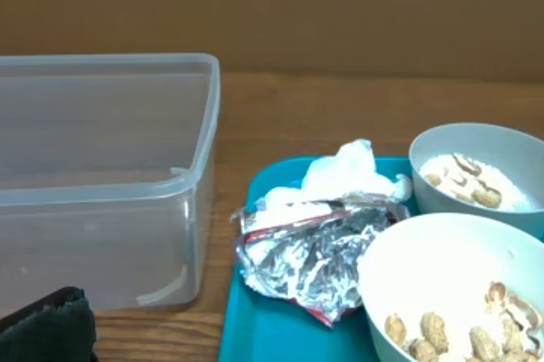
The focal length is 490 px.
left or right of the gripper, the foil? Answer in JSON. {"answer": "left"}
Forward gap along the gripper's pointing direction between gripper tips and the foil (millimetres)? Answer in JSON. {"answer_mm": 175}
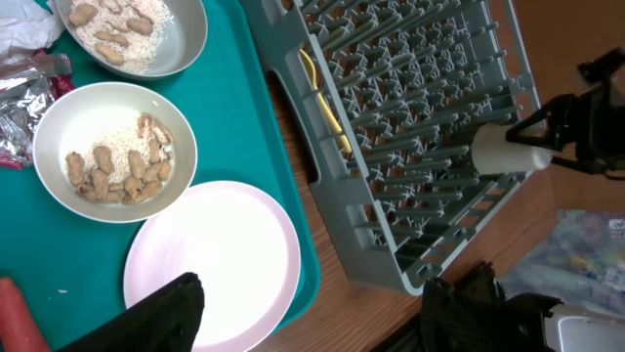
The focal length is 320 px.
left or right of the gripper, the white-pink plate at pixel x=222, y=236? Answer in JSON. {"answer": "left"}
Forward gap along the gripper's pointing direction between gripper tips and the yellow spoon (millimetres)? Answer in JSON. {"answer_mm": 304}
